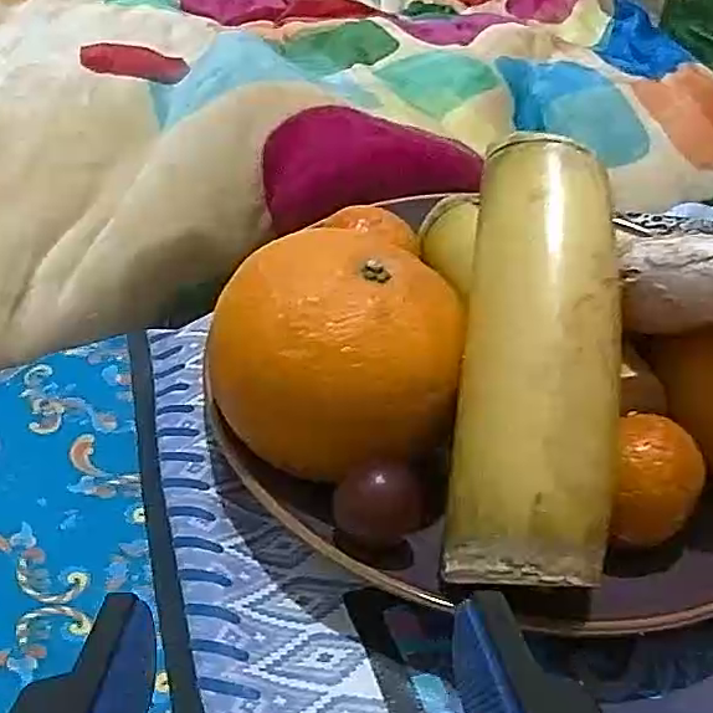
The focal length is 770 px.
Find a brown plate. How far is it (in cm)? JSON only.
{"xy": [704, 581], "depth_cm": 15.9}
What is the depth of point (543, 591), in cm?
15.7
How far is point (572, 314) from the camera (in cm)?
15.1
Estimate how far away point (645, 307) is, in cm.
16.9
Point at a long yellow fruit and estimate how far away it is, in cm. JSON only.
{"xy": [537, 364], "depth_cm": 14.9}
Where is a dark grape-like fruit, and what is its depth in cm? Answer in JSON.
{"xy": [378, 501], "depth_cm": 16.1}
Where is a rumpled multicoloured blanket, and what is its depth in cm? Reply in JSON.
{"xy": [183, 116], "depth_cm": 41.0}
